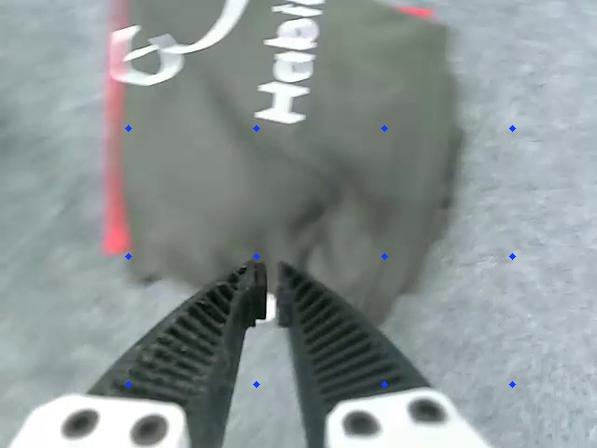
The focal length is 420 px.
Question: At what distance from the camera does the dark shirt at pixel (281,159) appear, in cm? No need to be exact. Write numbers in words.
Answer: Twenty-two centimetres

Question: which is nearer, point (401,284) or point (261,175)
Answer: Point (261,175)

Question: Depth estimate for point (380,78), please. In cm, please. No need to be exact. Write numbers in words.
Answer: Twenty-four centimetres

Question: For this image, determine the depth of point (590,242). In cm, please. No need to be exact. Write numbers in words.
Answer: Twenty-seven centimetres

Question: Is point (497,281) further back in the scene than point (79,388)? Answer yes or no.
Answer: Yes

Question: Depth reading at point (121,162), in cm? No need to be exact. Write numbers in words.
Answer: Twenty centimetres

